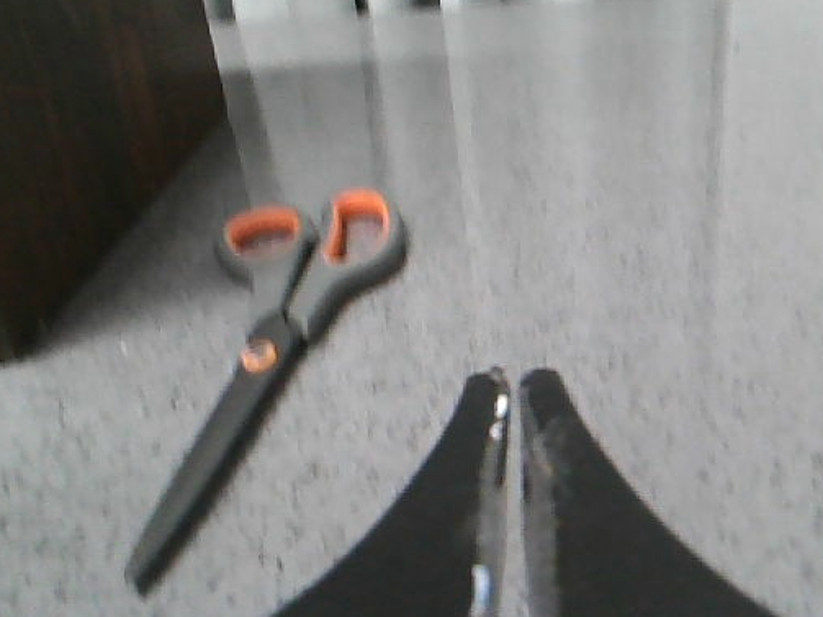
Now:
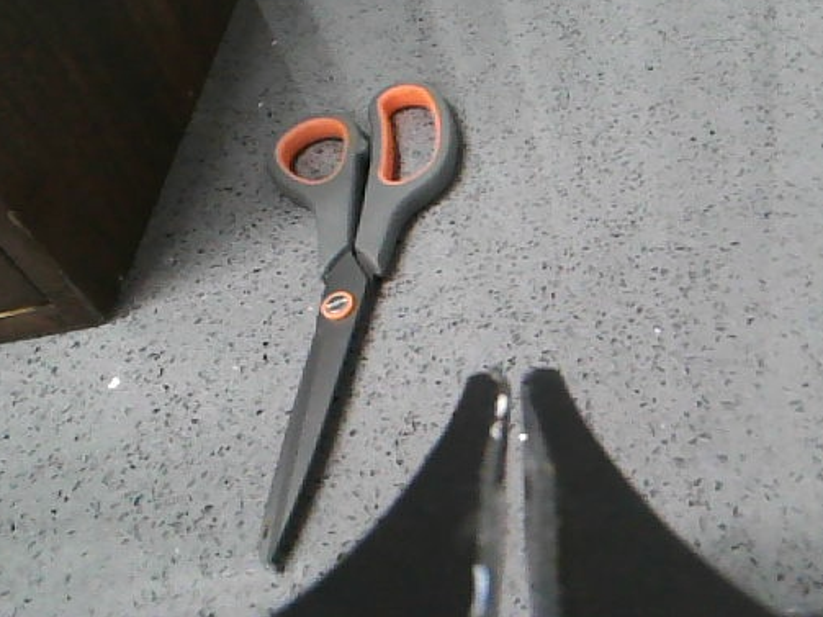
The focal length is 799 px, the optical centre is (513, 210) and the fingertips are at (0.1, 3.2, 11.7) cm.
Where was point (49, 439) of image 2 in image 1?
out of view
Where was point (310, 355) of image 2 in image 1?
[219, 401]
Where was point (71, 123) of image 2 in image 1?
[38, 162]
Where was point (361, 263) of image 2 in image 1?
[290, 325]
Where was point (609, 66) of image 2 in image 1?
[553, 200]
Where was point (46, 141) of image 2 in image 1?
[11, 168]
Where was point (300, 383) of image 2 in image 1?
[203, 426]
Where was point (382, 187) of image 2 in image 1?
[324, 266]
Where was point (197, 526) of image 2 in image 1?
[63, 551]
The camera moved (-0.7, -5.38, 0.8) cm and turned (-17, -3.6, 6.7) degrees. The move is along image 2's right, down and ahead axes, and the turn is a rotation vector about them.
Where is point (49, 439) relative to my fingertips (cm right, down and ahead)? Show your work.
Match in image 1: out of view, so can't triangulate
Depth by eye ≈ 25.7 cm
Right of the camera ≈ -14.7 cm
Down from the camera ≈ 7.3 cm
Offset = (right, down, depth) - fingertips = (-14.7, 7.3, 25.7) - (0.1, 3.2, 11.7) = (-14.8, 4.1, 14.0) cm
Would the fingertips close on that exact spot? no
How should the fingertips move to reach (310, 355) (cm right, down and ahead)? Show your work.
Match in image 1: (219, 401)
Lens distortion: small
Corrected for the turn = (219, 401) rotated by (17, 3.6, -6.7) degrees = (292, 188)
Disparity in y = 188 - 355 = -167 px
Pixels from centre = 188 - 210 = -22 px
Depth = (focal length · move down - pixels from centre · move ahead) / disparity = (799 · (-5.38) - (-22) · 0.8) / (-167) = (-4298.62 - (-17.6)) / (-167) = -4281.02 / (-167) = 25.6 cm
Right of the camera = (x - centre x) · depth / focal length = (310 - 513) · 25.6 / 799 = -6.5 cm
Down from the camera = (y - centre y) · depth / focal length = (355 - 210) · 25.6 / 799 = 4.6 cm
Offset = (right, down, depth) - fingertips = (-6.5, 4.6, 25.6) - (0.1, 3.2, 11.7) = (-6.6, 1.4, 13.9) cm
Would the fingertips close on that exact spot? no
